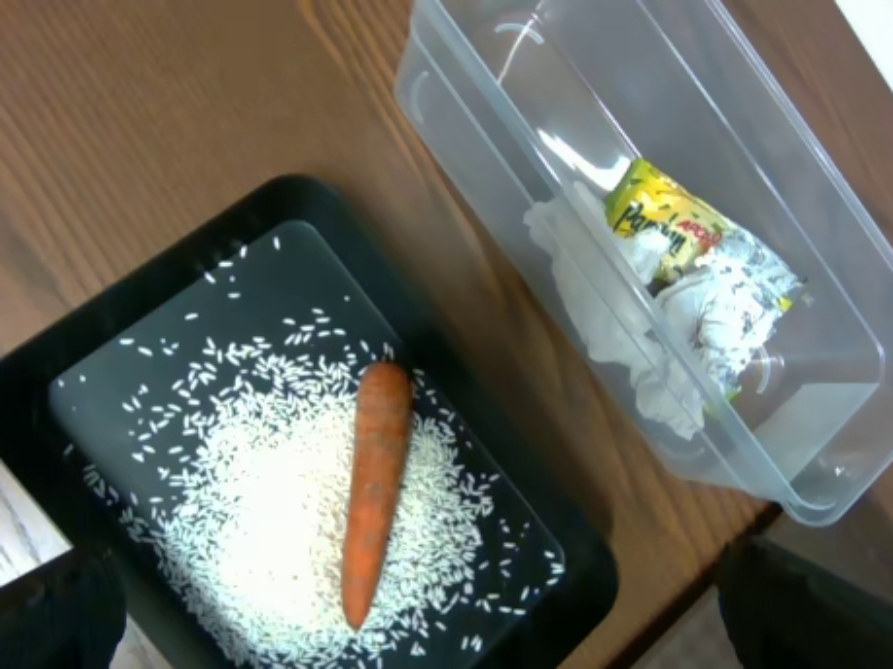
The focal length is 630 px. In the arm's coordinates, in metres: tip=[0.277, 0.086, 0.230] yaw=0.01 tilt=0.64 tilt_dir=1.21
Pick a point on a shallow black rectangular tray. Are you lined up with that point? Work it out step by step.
Shallow black rectangular tray: pixel (20, 428)
Spot straight below the gripper: (291, 474)
Error right in the image ≈ -0.123 m
Error up in the image ≈ 0.020 m
Image right, in the arm's axes = (cos(yaw), sin(yaw)) = (cos(0.01), sin(0.01)) = (1.000, 0.010)
Image up, in the arm's axes = (-sin(yaw), cos(yaw)) = (-0.010, 1.000)
Move = error right × image right + error up × image up = -0.123 × (1.000, 0.010) + 0.020 × (-0.010, 1.000) = (-0.123, 0.019) m
New position = tip + move = (0.277, 0.086) + (-0.123, 0.019) = (0.154, 0.105) m
Distance to move = √((-0.123)² + 0.019²) = 0.124 m
Lined up (within 0.02 m)? 0.124 ≥ 0.02, so no
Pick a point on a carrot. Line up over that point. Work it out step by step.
Carrot: pixel (384, 397)
Spot straight below the gripper: (291, 474)
Error right in the image ≈ 0.042 m
Error up in the image ≈ 0.039 m
Image right, in the arm's axes = (cos(yaw), sin(yaw)) = (cos(0.01), sin(0.01)) = (1.000, 0.010)
Image up, in the arm's axes = (-sin(yaw), cos(yaw)) = (-0.010, 1.000)
Move = error right × image right + error up × image up = 0.042 × (1.000, 0.010) + 0.039 × (-0.010, 1.000) = (0.042, 0.039) m
New position = tip + move = (0.277, 0.086) + (0.042, 0.039) = (0.319, 0.125) m
Distance to move = √(0.042² + 0.039²) = 0.057 m
Lined up before moving (within 0.02 m)? 0.057 ≥ 0.02, so no
